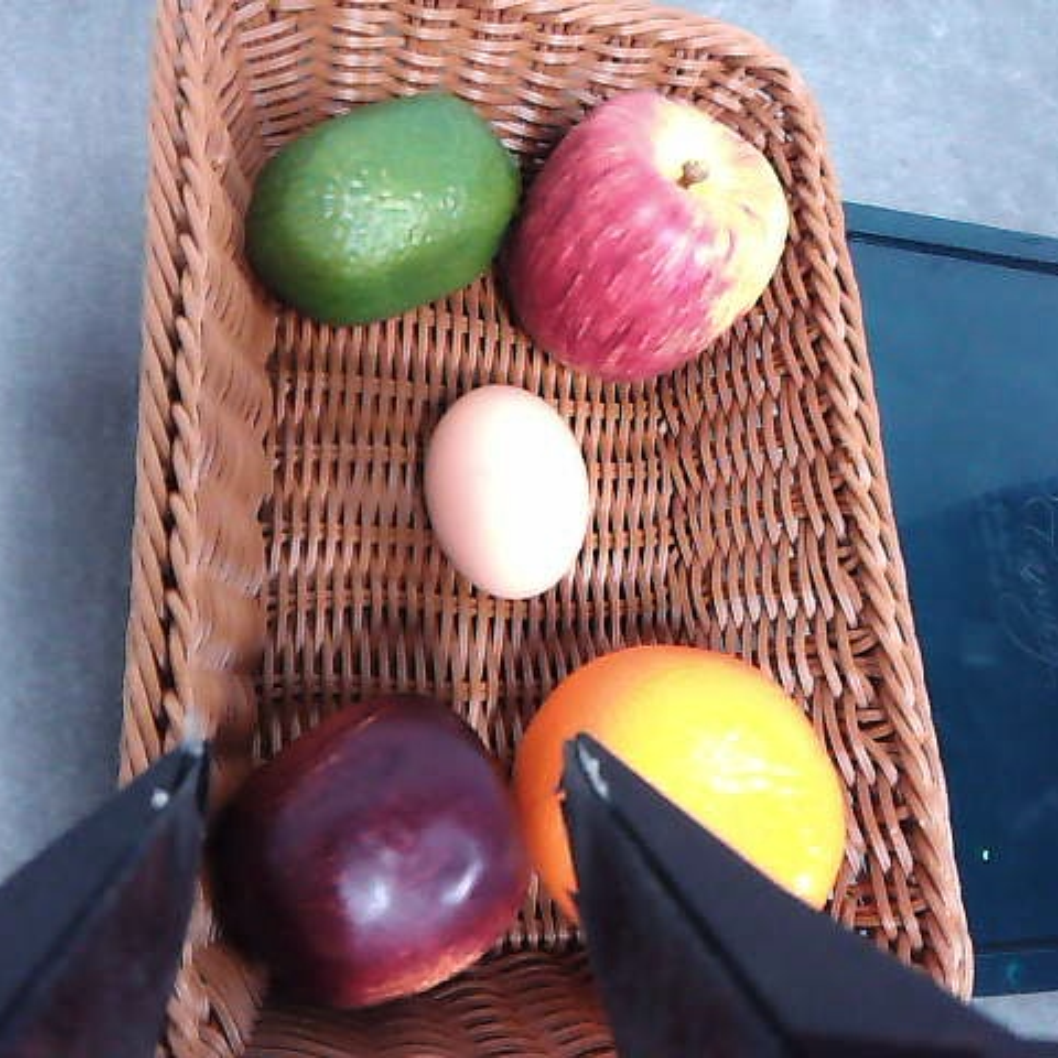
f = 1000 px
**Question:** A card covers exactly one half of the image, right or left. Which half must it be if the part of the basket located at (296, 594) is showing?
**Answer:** right

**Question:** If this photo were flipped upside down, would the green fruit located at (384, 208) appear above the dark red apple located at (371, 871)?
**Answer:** no

